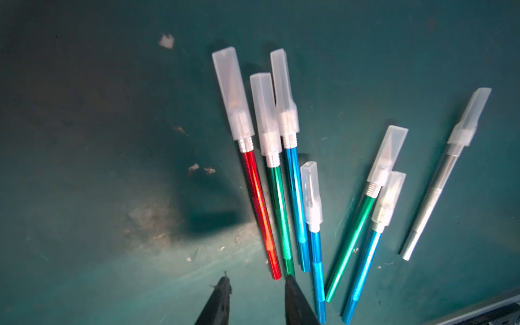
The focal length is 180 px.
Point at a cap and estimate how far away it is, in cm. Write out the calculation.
Location: (224, 57)
Opposite edges: (222, 96), (244, 91)
Apparent size = sqrt((244 - 222)^2 + (96 - 91)^2) = 23 px
True size: about 1.2 cm
Distance = focal length * true size / apparent size = 180 * 1.2 / 23 = 9.4 cm
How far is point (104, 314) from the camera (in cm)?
11.7
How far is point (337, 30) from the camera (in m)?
0.10
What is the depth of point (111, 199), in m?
0.10
